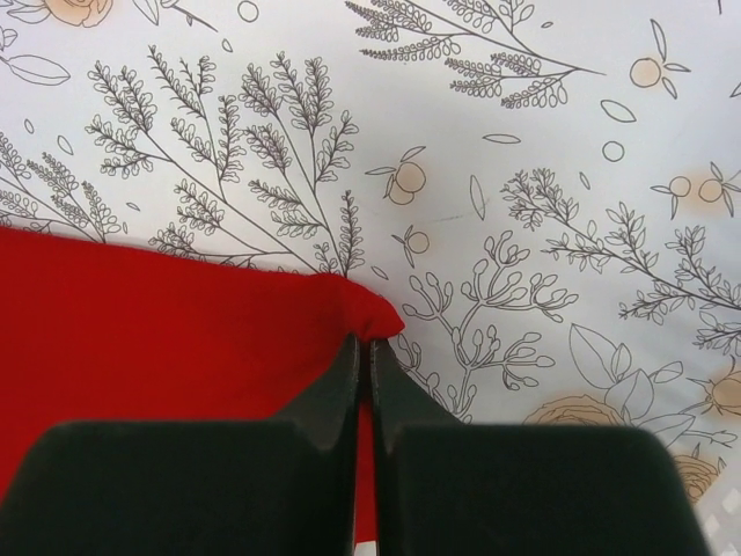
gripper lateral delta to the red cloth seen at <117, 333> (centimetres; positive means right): -9
